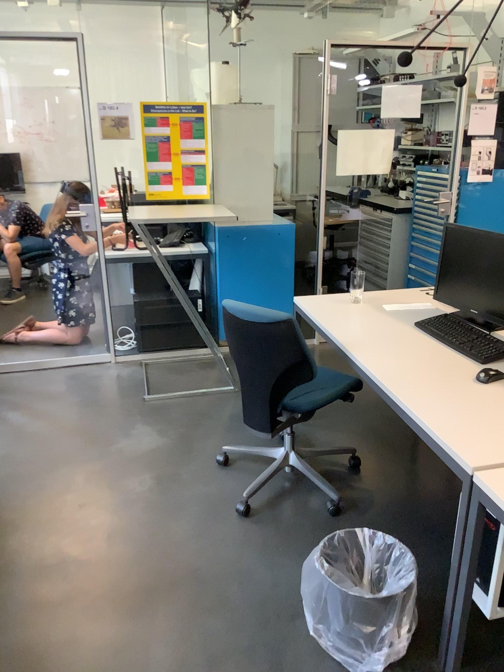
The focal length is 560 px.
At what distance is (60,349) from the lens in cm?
423

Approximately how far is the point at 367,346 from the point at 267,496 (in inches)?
32.1

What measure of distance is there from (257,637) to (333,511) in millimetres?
690

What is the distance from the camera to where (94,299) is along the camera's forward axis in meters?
4.06

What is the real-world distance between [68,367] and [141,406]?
2.89ft

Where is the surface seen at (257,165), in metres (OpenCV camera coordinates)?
(0.04, -1.12, 3.83)

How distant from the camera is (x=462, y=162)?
416 centimetres

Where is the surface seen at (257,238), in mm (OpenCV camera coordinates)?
(45, -639, 3986)

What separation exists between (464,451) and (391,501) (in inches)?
40.6

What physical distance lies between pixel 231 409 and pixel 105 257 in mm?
1468

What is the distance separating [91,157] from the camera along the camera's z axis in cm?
351

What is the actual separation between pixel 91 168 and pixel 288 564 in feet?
8.60

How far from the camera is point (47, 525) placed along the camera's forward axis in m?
2.33

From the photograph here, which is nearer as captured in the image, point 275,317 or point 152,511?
point 275,317

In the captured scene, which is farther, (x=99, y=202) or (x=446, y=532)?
(x=99, y=202)

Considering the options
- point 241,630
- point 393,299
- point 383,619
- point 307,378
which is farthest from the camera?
point 393,299

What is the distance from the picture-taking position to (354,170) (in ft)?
13.1

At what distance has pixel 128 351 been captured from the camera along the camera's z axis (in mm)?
4086

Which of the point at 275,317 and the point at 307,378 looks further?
the point at 307,378

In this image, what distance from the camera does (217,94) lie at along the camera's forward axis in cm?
408

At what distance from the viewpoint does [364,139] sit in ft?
13.0

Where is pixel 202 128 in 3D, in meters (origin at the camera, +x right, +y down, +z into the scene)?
(-0.32, -1.32, 3.71)

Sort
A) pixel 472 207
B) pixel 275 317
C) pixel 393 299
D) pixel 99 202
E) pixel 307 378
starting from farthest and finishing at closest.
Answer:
pixel 472 207
pixel 99 202
pixel 393 299
pixel 307 378
pixel 275 317
